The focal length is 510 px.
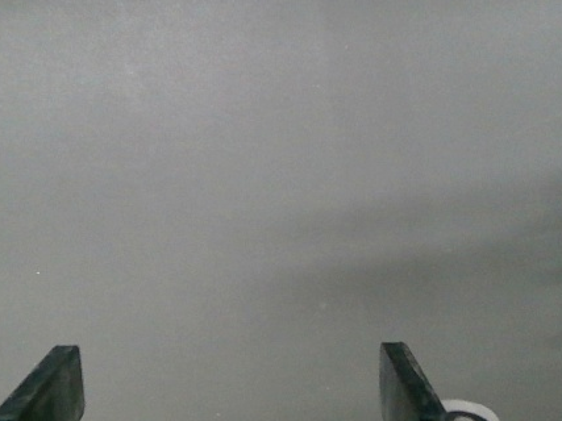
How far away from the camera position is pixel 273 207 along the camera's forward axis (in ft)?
1.877

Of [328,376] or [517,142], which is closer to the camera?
[517,142]

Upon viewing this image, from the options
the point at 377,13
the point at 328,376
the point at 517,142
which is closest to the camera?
the point at 377,13

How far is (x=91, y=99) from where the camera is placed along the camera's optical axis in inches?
21.24

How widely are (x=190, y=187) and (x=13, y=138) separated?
0.656 feet

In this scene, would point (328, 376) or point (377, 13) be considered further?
point (328, 376)

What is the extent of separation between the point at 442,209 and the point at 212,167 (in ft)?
0.863

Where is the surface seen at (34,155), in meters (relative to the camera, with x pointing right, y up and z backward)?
(-0.271, 0.060, -0.549)

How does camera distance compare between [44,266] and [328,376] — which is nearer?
[44,266]

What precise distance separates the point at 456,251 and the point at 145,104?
38.6 centimetres

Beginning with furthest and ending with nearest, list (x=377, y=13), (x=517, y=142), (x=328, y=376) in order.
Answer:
(x=328, y=376) > (x=517, y=142) > (x=377, y=13)

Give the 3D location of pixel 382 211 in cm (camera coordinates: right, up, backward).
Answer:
(11.3, 0.0, -57.9)

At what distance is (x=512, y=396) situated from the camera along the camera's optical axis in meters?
0.630

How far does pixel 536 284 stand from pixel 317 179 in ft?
0.936

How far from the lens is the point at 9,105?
537 millimetres

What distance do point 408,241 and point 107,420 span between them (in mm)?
415

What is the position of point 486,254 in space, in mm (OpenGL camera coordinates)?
(235, -50, -594)

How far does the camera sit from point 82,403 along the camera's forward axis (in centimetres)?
15.5

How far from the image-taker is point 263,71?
21.34 inches

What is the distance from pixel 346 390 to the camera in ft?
2.033

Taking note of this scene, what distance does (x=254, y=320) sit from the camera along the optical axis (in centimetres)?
59.8

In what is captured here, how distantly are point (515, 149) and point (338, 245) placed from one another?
224 mm

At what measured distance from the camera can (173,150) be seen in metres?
0.554
